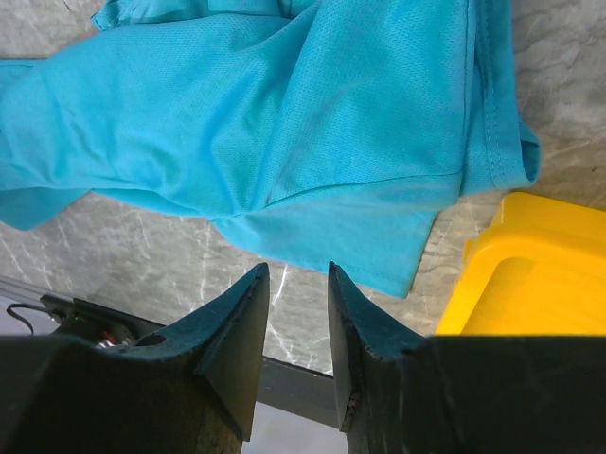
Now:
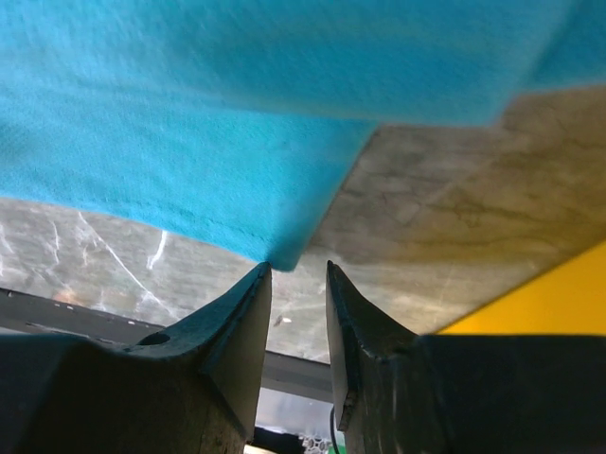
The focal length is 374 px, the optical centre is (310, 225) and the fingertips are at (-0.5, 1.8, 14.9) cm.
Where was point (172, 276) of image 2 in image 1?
[284, 309]
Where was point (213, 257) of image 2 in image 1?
[306, 292]
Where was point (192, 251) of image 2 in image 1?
[296, 288]
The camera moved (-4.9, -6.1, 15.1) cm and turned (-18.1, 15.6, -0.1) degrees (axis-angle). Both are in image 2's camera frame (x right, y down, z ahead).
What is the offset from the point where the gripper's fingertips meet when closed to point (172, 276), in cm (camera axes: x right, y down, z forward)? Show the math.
Same point in image 1: (284, 309)
Lens distortion: small
Corrected for the turn = (284, 309) rotated by (18.1, -15.6, 0.1) degrees = (178, 190)
Parallax in y = 190 - 276 = -86 px
Pixels from centre = 190 - 225 = -35 px
Depth = (focal length × move down - pixels from centre × move ahead) / parallax = (374 × (-6.1) - (-35) × 15.1) / (-86) = (-2281.4 - (-528.5)) / (-86) = -1752.9 / (-86) = 20.4 cm
Right of the camera = (x - centre x) × depth / focal length = (172 - 310) × 20.4 / 374 = -7.5 cm
Down from the camera = (y - centre y) × depth / focal length = (276 - 225) × 20.4 / 374 = 2.8 cm
Offset = (right, down, depth) - fingertips = (-7.5, 2.8, 20.4) - (-0.5, 1.8, 14.9) = (-7.0, 1.0, 5.5) cm
Between the fingers? no
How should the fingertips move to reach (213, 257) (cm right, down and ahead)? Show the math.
Same point in image 1: (306, 292)
Lens distortion: small
Corrected for the turn = (306, 292) rotated by (18.1, -15.6, 0.1) degrees = (201, 172)
Parallax in y = 172 - 257 = -85 px
Pixels from centre = 172 - 225 = -53 px
Depth = (focal length × move down - pixels from centre × move ahead) / parallax = (374 × (-6.1) - (-53) × 15.1) / (-85) = (-2281.4 - (-800.3)) / (-85) = -1481.1 / (-85) = 17.4 cm
Right of the camera = (x - centre x) × depth / focal length = (213 - 310) × 17.4 / 374 = -4.5 cm
Down from the camera = (y - centre y) × depth / focal length = (257 - 225) × 17.4 / 374 = 1.5 cm
Offset = (right, down, depth) - fingertips = (-4.5, 1.5, 17.4) - (-0.5, 1.8, 14.9) = (-4.0, -0.3, 2.5) cm
Between the fingers? no
